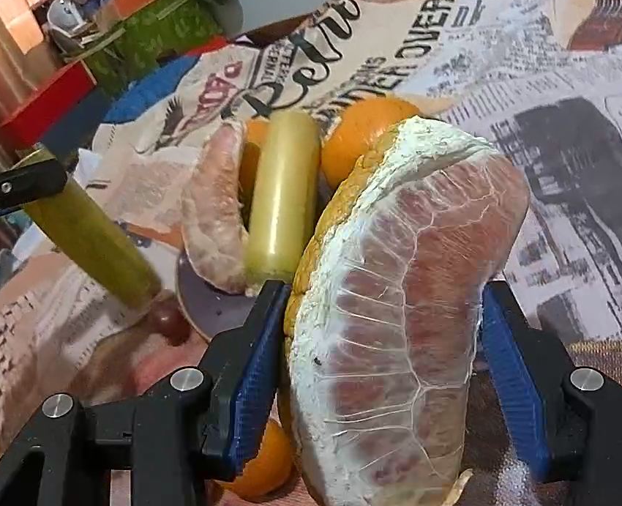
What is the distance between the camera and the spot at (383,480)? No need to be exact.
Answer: 4 inches.
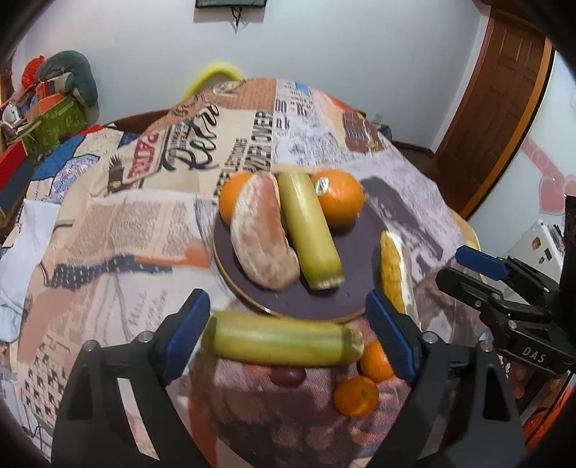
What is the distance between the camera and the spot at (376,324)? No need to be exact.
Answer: 4 inches.
